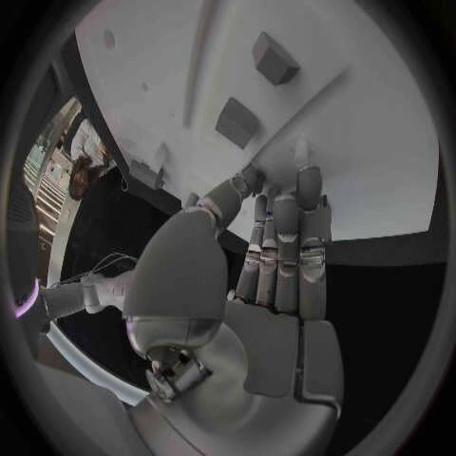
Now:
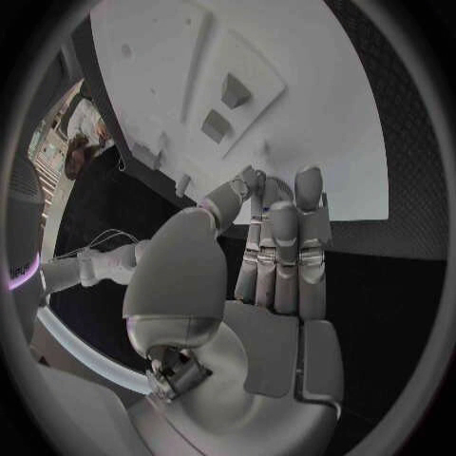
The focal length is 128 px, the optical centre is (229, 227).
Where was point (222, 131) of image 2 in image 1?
[250, 129]
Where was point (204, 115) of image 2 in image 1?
[219, 109]
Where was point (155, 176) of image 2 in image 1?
[159, 195]
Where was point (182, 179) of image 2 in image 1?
[189, 197]
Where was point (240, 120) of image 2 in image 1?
[278, 110]
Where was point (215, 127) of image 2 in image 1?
[239, 123]
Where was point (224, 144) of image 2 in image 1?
[249, 150]
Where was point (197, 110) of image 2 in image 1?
[206, 105]
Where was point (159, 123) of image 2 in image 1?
[156, 132]
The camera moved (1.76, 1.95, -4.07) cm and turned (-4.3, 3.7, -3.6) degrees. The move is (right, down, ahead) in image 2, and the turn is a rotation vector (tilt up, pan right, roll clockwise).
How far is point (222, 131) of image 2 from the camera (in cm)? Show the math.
Same point in image 1: (250, 129)
Lens distortion: too large to triangulate
Estimated depth ≈ 10.4 cm
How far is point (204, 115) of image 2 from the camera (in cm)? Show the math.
Same point in image 1: (219, 109)
Lens distortion: too large to triangulate
Estimated depth ≈ 11.1 cm
